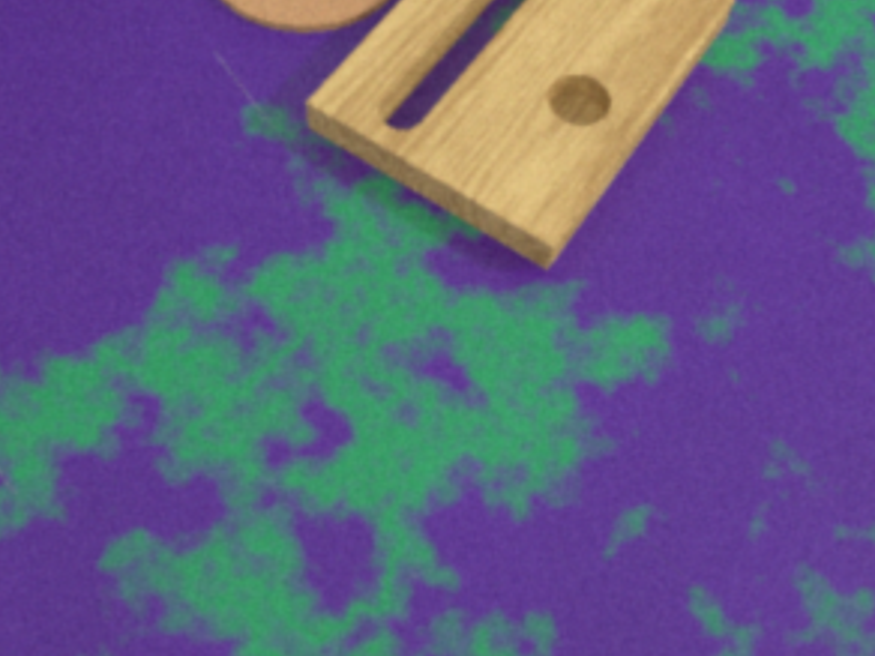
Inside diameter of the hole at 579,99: 24 mm
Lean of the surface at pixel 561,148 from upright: 90°
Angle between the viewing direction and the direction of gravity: 26°
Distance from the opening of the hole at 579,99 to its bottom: 13 mm
